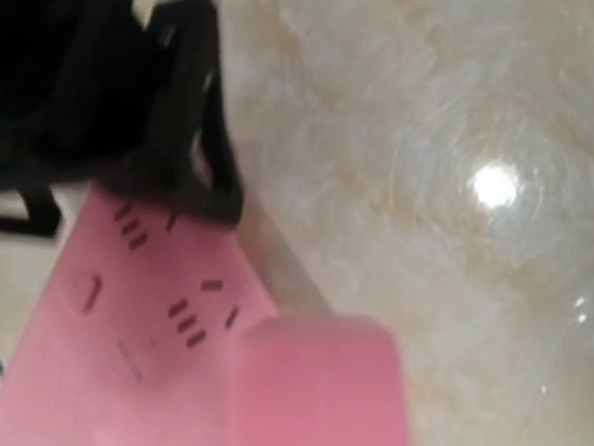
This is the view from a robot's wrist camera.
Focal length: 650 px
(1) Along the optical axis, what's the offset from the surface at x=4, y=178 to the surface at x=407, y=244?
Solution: Roughly 89 mm
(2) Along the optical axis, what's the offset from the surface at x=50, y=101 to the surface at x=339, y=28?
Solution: Roughly 128 mm
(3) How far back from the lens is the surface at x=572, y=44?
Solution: Roughly 242 mm
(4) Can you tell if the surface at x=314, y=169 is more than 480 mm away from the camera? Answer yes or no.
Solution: No
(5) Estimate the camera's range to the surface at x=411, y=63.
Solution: Roughly 256 mm
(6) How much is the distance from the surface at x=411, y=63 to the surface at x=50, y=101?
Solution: Roughly 160 mm
